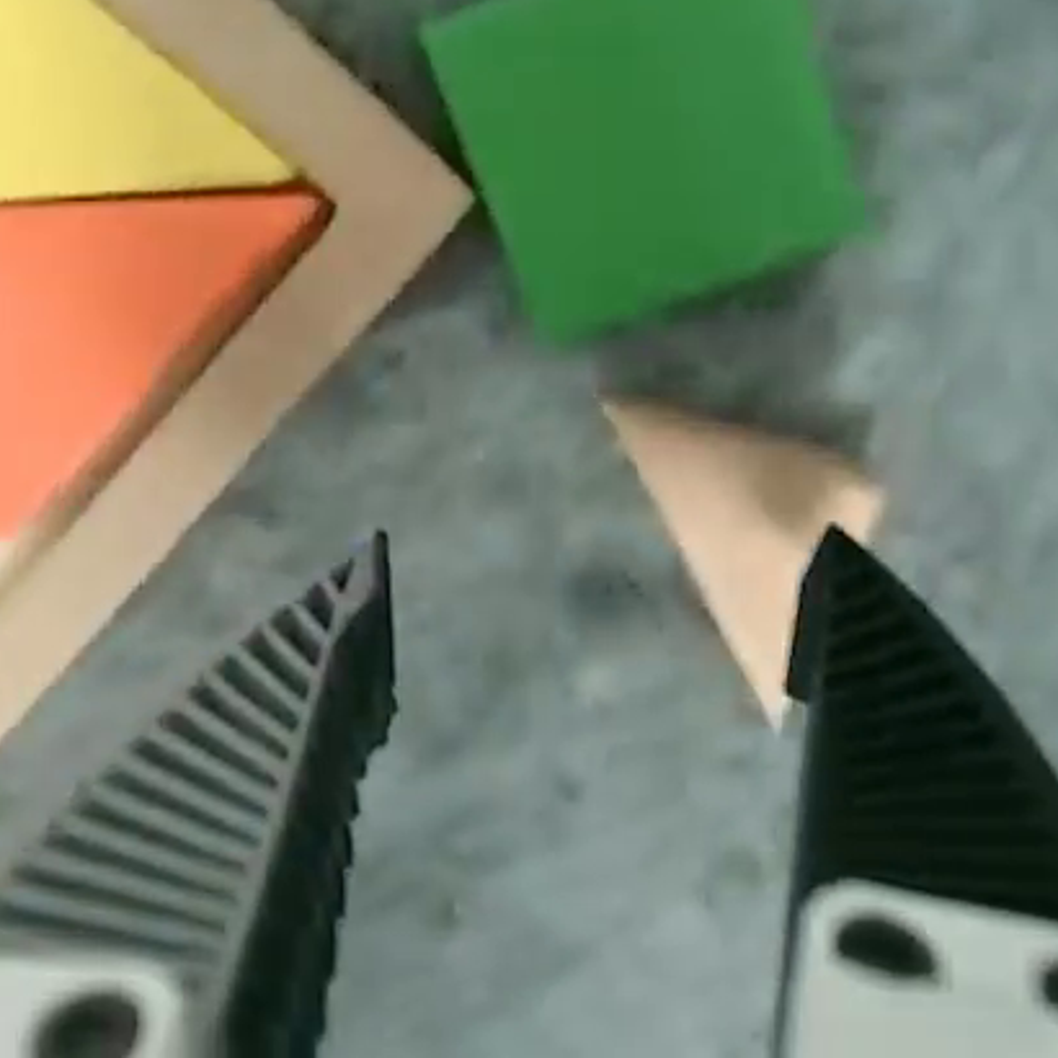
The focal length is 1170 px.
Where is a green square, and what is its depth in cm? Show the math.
Position in the image: (648, 109)
Opposite edges: (475, 189), (818, 58)
Size in pixels = sqrt((818 - 475)^2 + (189 - 58)^2) = 367 px
Real size: about 3.5 cm
Depth = focal length * real size / size in pixels = 1170 * 3.5 / 367 = 11.2 cm
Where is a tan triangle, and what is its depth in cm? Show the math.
Position in the image: (747, 530)
Opposite edges: (685, 565), (863, 470)
Size in pixels = sqrt((863 - 685)^2 + (565 - 470)^2) = 202 px
Real size: about 2.3 cm
Depth = focal length * real size / size in pixels = 1170 * 2.3 / 202 = 13.3 cm
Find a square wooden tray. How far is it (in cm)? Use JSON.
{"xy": [388, 207], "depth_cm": 11.5}
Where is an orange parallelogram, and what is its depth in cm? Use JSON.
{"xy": [27, 349], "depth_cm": 11.8}
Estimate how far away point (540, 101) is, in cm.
11.2
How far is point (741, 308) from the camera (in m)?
0.129
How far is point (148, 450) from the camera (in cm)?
12.3
